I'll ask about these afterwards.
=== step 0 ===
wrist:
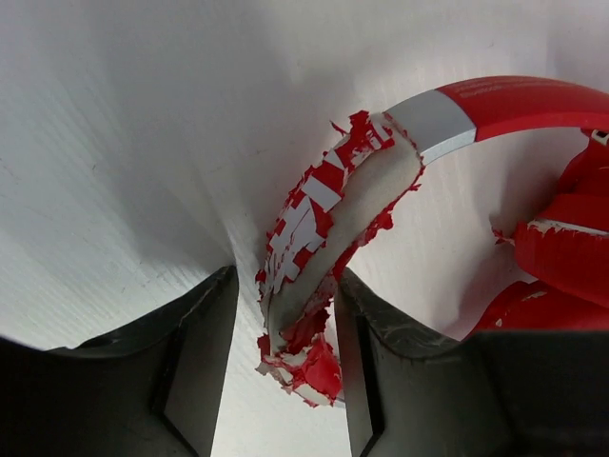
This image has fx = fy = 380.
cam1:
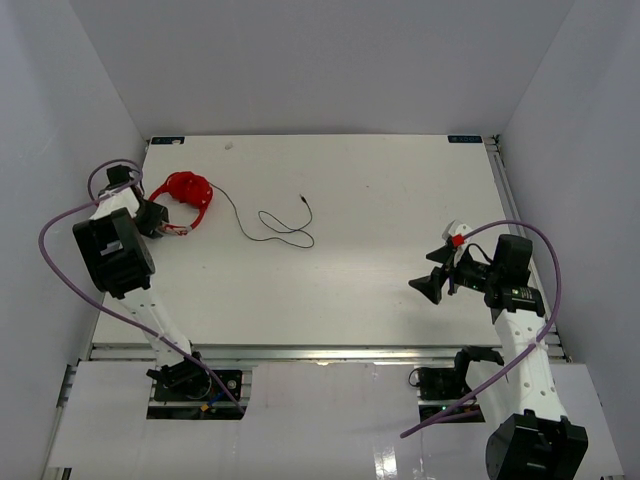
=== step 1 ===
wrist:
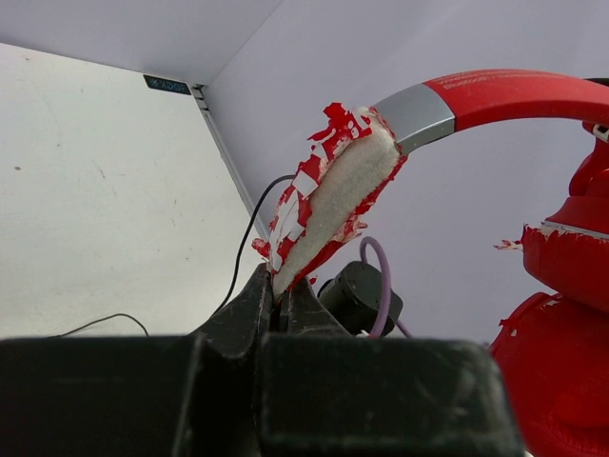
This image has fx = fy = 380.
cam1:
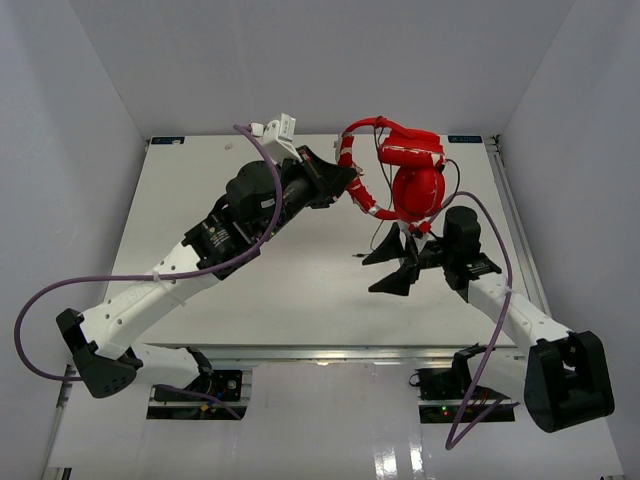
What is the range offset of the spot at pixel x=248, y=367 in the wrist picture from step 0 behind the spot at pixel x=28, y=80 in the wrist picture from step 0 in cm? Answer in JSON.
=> {"value_cm": 8.5}
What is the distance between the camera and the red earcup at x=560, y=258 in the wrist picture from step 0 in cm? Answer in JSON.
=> {"value_cm": 13.0}
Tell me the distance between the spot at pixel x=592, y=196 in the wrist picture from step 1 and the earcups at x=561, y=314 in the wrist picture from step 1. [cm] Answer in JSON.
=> {"value_cm": 5.1}
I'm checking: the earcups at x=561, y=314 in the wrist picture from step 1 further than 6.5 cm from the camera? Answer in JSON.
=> {"value": true}
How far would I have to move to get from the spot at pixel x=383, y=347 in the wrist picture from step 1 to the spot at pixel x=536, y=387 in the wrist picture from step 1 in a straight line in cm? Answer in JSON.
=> {"value_cm": 16.0}
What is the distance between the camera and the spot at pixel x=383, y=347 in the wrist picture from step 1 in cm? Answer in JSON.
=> {"value_cm": 3.4}
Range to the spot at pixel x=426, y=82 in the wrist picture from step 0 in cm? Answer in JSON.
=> {"value_cm": 12.7}
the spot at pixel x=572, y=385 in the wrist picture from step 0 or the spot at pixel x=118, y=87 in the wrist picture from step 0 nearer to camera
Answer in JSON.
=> {"value": "spot at pixel x=572, y=385 in the wrist picture from step 0"}
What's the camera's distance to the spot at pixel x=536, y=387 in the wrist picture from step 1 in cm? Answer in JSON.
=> {"value_cm": 15.4}
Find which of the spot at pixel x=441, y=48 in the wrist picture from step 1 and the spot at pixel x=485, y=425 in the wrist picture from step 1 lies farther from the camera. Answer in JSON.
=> {"value": "spot at pixel x=441, y=48 in the wrist picture from step 1"}
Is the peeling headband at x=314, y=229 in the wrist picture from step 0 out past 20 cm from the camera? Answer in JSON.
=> {"value": false}
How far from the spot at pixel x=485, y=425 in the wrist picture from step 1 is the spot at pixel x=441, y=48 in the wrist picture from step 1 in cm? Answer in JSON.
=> {"value_cm": 69.1}
